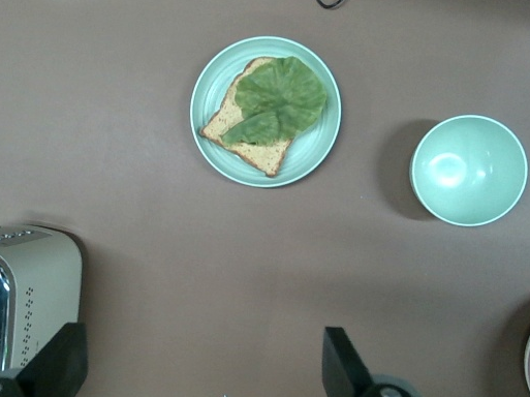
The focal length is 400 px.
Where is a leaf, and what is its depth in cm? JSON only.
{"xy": [283, 89], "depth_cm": 52.2}
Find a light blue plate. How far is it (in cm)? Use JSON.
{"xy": [308, 150], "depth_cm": 53.8}
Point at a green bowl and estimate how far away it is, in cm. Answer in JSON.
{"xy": [469, 165], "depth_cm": 51.7}
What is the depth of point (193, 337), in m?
0.57
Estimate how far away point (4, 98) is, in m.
0.58
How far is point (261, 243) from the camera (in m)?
0.56
